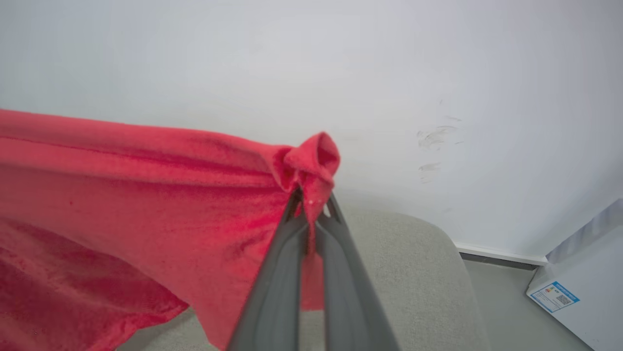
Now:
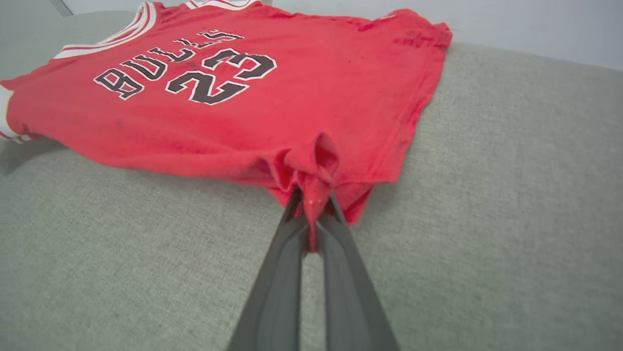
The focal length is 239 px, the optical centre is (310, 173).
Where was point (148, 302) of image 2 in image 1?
out of view
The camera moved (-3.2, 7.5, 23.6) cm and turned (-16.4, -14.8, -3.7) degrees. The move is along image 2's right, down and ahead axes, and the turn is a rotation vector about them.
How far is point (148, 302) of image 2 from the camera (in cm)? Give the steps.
Match in image 1: out of view, so can't triangulate
Depth ≈ 13.5 cm
